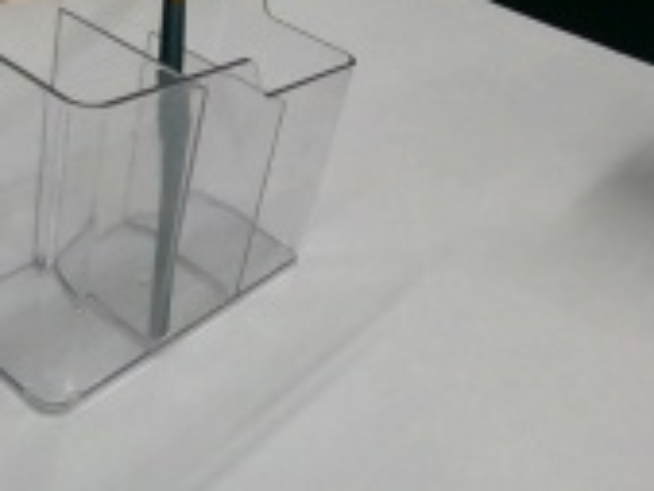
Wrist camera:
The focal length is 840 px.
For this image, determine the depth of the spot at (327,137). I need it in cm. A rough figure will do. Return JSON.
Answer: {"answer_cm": 30}
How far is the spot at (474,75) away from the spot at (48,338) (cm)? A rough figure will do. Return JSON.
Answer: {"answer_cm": 39}
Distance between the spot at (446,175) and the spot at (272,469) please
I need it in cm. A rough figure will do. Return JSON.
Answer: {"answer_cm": 22}
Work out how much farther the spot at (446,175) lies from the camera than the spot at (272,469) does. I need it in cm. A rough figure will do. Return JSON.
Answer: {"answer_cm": 18}
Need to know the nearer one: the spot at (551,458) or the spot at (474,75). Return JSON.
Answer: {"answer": "spot at (551,458)"}
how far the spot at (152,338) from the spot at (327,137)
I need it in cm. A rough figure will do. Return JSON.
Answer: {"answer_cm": 9}
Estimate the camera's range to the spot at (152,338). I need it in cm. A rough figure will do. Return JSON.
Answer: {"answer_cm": 27}
